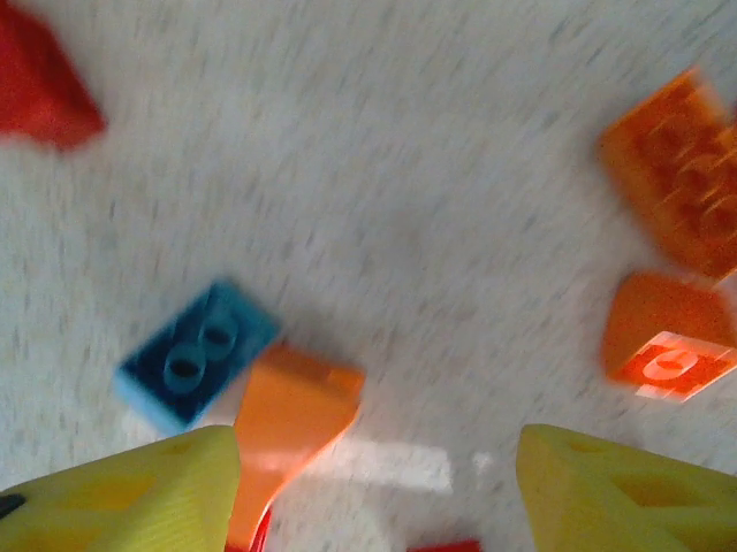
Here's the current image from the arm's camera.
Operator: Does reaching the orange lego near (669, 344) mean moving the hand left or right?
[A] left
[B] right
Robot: [B]
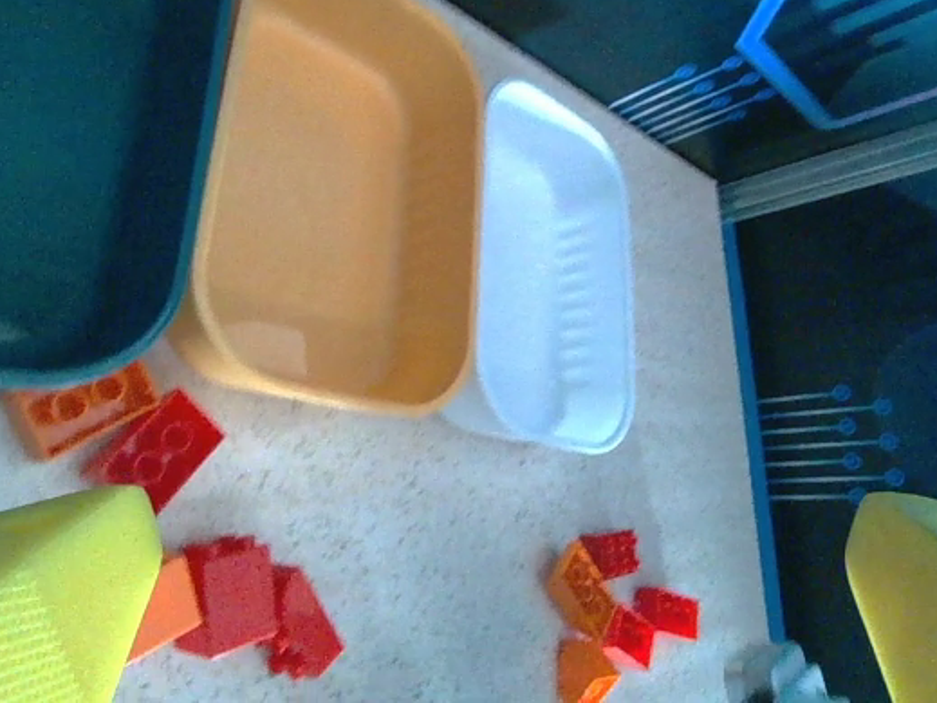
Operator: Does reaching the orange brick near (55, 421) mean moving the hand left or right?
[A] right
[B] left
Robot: [B]
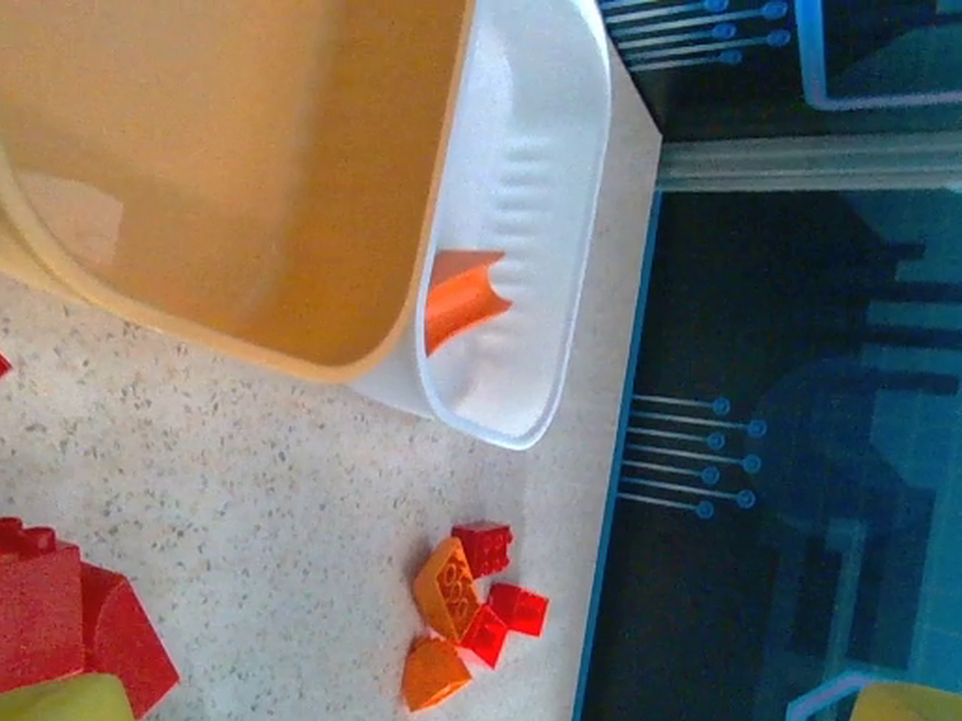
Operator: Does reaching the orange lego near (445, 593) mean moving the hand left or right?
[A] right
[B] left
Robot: [B]
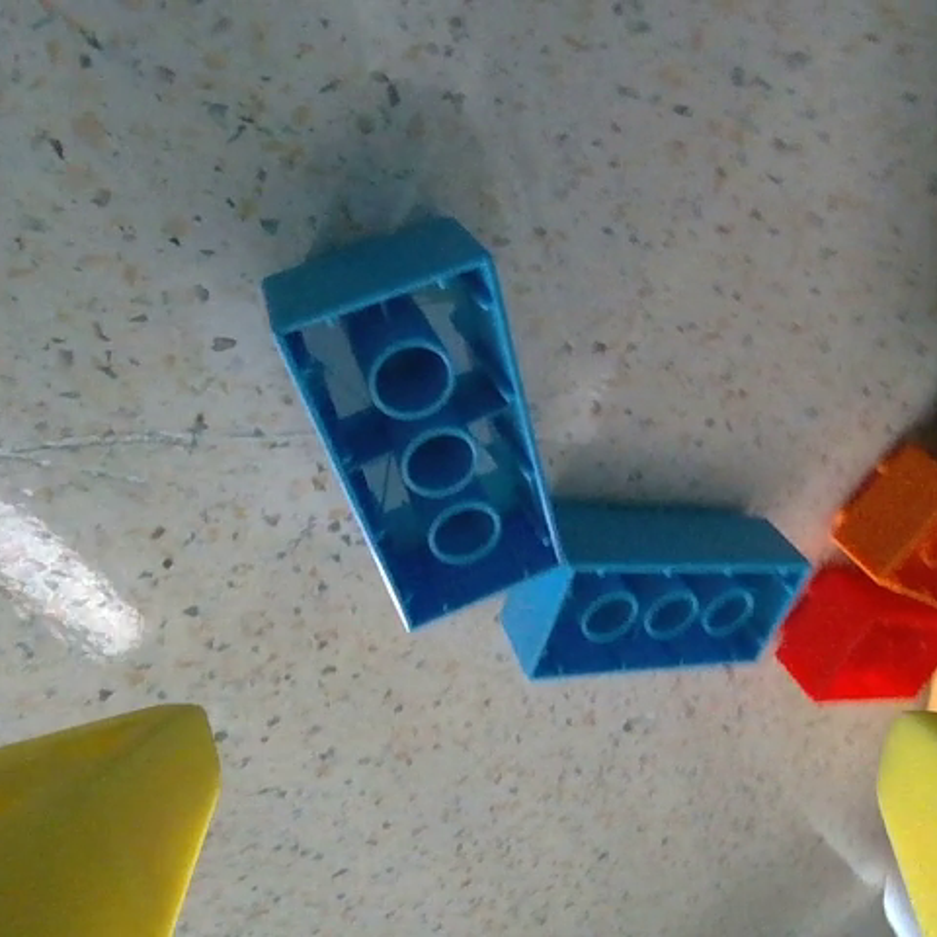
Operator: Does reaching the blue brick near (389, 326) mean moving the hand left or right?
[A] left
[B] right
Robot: [A]
